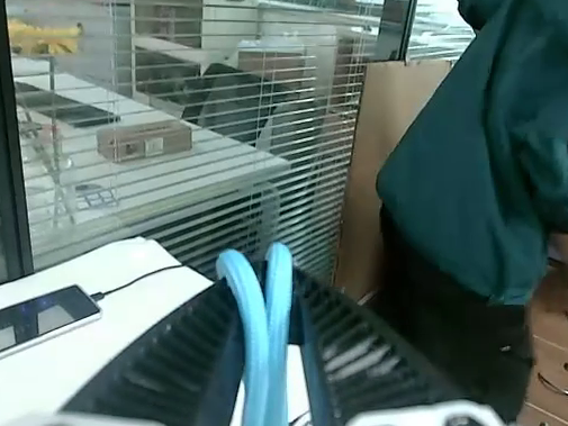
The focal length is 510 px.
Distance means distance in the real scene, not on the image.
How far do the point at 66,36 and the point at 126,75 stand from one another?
0.11 metres

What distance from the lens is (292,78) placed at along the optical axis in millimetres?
1053

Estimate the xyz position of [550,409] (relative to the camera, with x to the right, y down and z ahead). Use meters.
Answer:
(0.654, 0.483, 1.240)

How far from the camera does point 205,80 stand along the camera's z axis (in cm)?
88.7

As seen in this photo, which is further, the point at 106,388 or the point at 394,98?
the point at 394,98

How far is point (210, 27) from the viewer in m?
0.85

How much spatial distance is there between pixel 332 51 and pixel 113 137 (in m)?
0.55

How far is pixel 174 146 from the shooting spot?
0.89 m

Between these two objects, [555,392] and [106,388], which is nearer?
[106,388]

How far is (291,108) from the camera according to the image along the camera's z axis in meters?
1.09

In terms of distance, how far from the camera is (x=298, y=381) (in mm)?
575

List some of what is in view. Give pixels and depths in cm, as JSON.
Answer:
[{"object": "dark phone", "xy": [15, 325], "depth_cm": 61.0}]

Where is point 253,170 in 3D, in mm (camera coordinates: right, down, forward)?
(-64, -91, 1071)

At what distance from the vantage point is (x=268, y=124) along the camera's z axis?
3.448 ft

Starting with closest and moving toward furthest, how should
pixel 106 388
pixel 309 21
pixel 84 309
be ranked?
pixel 106 388 < pixel 84 309 < pixel 309 21

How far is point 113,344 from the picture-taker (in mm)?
600

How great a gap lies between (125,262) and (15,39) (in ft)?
1.07

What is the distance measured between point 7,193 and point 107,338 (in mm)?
238
